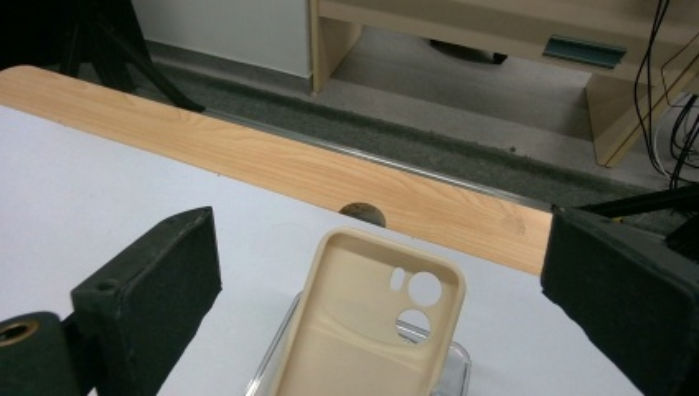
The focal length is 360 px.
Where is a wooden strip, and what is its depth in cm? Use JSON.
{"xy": [473, 223], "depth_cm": 36.1}
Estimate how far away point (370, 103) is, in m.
1.538
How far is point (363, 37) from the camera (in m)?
1.925
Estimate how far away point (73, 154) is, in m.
0.370
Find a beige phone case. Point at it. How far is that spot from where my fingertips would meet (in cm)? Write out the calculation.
Where the fingertips would meet: at (376, 224), depth ≈ 11.2 cm
Beige phone case: at (348, 357), depth ≈ 19.3 cm
Forward = object depth - fingertip depth = 19.3 - 11.2 = 8.1 cm
Right of the fingertips ≈ -0.9 cm
Down from the fingertips ≈ 7.8 cm
Distance = √(forward² + right² + down²) = √(8.1² + (-0.9)² + 7.8²) = 11.3 cm
